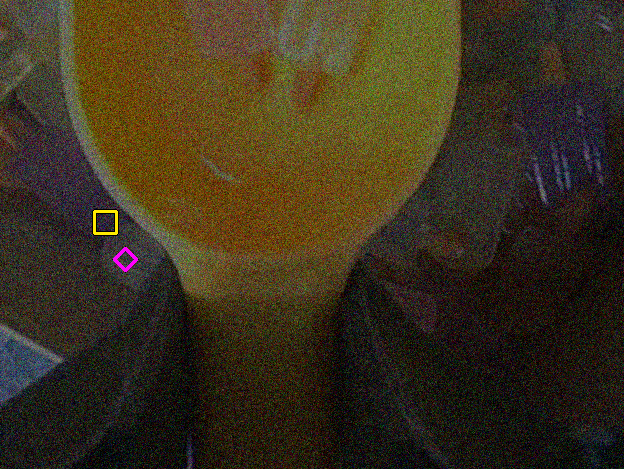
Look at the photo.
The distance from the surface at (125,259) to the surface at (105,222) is 1.0 cm.
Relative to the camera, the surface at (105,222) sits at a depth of 18.9 cm.
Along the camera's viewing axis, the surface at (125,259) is 18.6 cm out.
